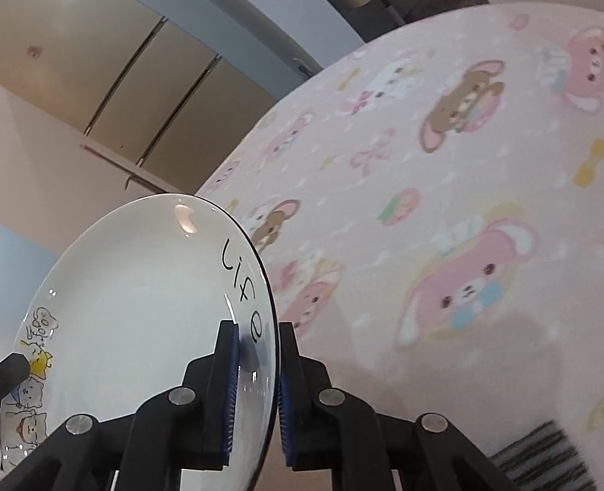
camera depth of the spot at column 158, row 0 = 46.5 in
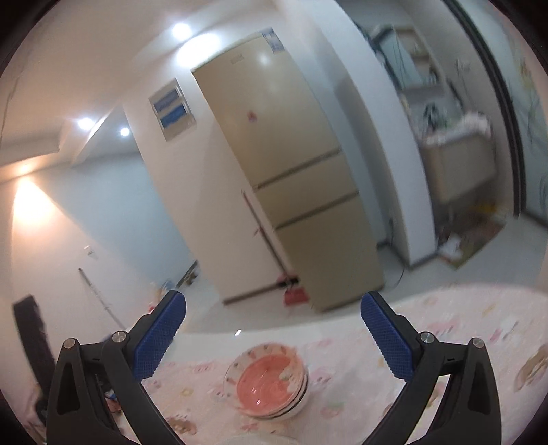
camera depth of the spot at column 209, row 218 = 67.2 in
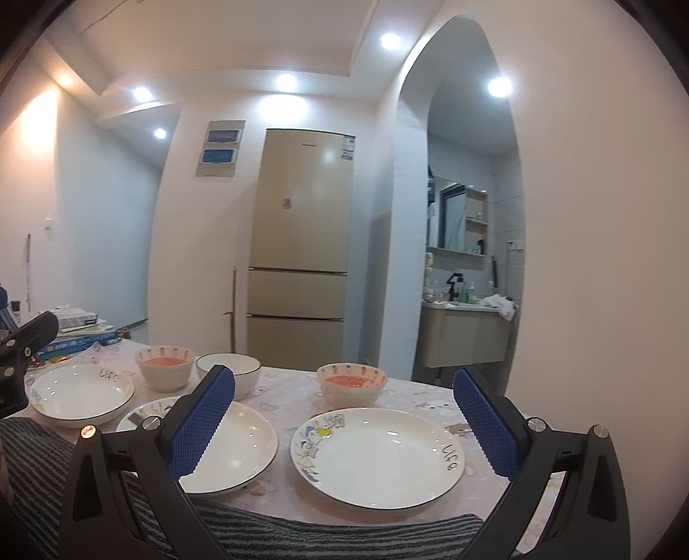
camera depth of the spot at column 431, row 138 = 78.0 in
